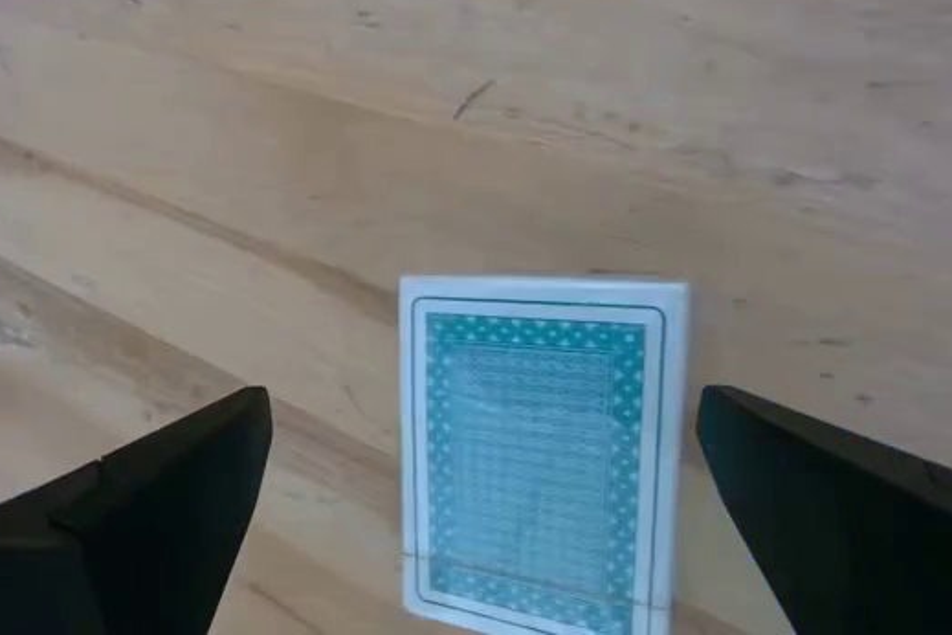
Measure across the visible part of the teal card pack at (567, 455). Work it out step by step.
Physical size ≈ 6.5 cm
Endpoints: (403, 453), (677, 457)
Size in the image = √((677 − 403)² + (457 − 453)²) = 274 px
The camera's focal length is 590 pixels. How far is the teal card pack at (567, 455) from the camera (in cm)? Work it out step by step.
Distance = focal length × physical size / size in the image = 590 × 6.5 / 274 = 14.0 cm
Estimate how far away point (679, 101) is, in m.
0.132
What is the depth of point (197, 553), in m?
0.080
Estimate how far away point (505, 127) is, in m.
0.149
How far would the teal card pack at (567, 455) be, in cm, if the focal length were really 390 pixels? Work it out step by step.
Distance = focal length × physical size / size in the image = 390 × 6.5 / 274 = 9.3 cm
